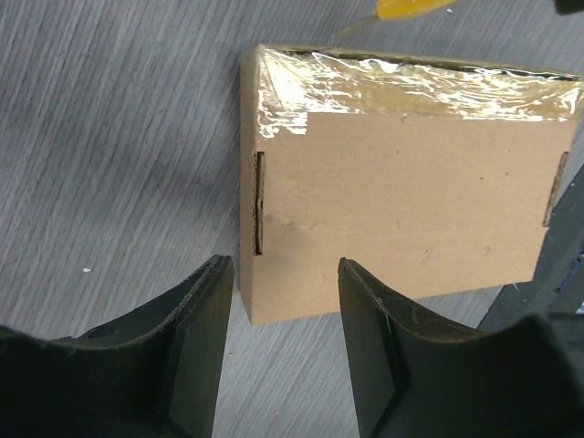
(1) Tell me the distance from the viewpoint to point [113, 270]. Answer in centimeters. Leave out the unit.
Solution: 19
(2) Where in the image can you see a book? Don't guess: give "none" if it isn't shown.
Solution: none
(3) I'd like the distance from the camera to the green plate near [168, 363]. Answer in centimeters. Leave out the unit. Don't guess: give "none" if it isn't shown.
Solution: none
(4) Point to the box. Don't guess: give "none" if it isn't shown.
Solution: [401, 182]
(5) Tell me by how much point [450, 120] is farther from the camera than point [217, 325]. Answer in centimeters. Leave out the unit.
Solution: 6
